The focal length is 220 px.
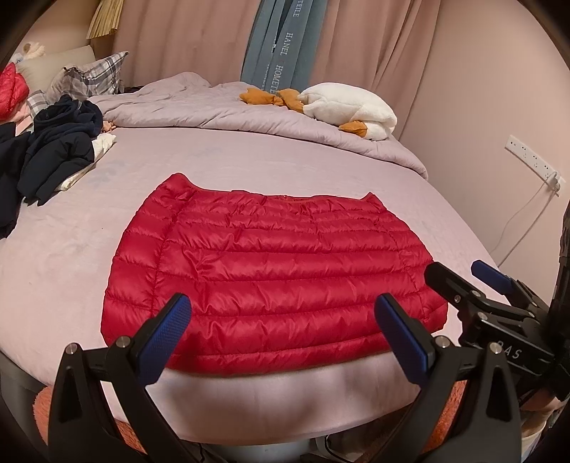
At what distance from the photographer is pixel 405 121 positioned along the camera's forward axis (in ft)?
4.663

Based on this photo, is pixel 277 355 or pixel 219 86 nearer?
pixel 277 355

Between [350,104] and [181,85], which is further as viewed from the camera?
[181,85]

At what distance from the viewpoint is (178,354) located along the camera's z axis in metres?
0.139

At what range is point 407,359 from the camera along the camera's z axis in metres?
0.068

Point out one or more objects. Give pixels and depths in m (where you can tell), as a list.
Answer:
- red quilted puffer jacket (271, 271): 0.198 m
- white plush goose (353, 107): 0.812 m
- bunched duvet (249, 118): 0.724 m
- bed sheet (285, 160): 0.613 m
- cable (530, 227)

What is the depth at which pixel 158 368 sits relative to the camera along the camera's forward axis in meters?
0.068

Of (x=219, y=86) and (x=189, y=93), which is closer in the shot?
(x=189, y=93)

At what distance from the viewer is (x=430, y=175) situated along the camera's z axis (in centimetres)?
124.5

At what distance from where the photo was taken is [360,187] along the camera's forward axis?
1.954ft

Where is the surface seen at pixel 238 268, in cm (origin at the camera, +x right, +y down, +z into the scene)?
(-4.2, 3.2, 19.4)

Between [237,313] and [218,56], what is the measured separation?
155.6 centimetres

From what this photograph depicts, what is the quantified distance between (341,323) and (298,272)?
0.063 m

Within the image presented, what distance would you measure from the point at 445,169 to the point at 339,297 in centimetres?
143.3

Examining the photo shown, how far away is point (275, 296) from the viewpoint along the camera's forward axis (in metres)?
0.181

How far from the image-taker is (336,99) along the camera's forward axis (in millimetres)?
819

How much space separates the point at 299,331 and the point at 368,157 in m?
0.862

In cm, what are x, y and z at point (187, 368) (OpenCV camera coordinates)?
(-8.3, 11.4, 14.5)
